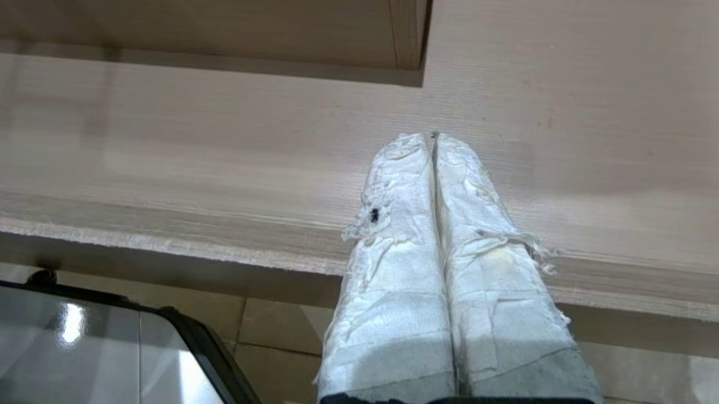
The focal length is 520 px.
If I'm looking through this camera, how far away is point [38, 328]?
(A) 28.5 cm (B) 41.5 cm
(B) 41.5 cm

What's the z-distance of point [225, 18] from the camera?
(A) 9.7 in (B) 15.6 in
(B) 15.6 in

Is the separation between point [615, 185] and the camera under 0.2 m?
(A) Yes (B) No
(B) No

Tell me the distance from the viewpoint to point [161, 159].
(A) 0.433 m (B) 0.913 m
(A) 0.433 m

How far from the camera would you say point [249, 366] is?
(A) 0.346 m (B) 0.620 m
(B) 0.620 m

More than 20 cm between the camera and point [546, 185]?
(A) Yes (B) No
(A) Yes

